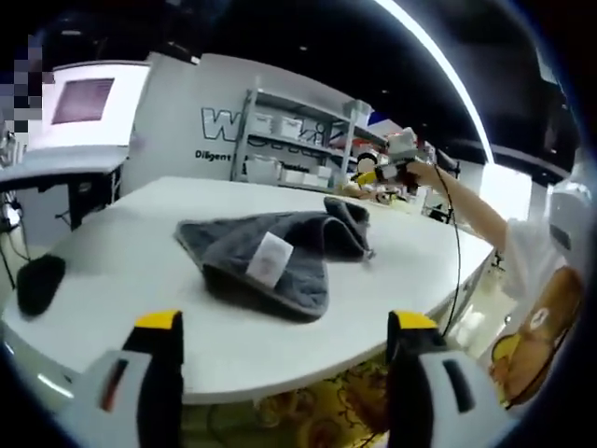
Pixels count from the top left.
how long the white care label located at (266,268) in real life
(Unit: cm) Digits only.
4.7
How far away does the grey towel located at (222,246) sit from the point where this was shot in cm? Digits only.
21.6
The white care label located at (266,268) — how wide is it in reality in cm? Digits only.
3.1
